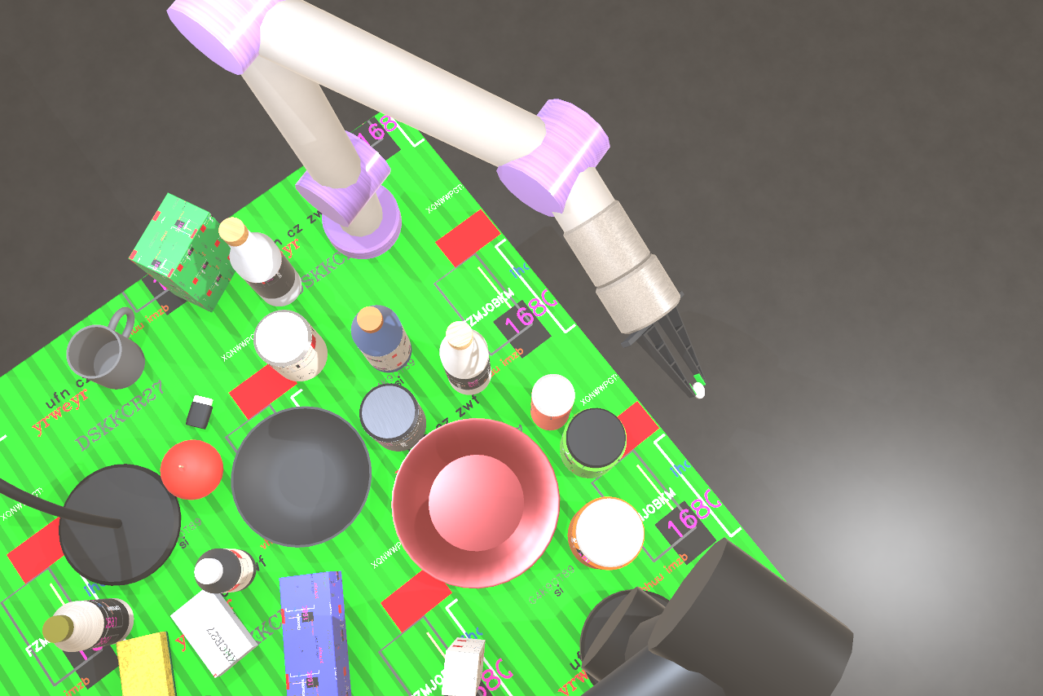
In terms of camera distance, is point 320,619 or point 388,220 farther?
point 388,220

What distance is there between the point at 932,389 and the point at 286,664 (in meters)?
1.40

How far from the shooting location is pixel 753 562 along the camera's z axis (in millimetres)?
754

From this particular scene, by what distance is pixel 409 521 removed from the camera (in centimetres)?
125.0

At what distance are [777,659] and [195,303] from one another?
92.5 cm

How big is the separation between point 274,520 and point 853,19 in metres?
1.67

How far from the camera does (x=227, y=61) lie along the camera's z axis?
0.87 metres

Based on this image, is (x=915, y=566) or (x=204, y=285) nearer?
(x=204, y=285)

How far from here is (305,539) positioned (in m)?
1.23

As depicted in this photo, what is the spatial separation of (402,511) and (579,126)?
1.864 feet

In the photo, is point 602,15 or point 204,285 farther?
point 602,15

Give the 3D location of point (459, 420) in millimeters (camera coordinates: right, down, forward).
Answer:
(-83, 97, 1273)

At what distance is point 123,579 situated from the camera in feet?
4.03

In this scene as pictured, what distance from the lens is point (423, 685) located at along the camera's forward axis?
121.8cm

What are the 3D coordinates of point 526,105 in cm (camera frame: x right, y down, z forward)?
(1.1, -52.5, 206.6)

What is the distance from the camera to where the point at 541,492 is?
125.9 cm

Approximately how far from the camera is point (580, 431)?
1.16m
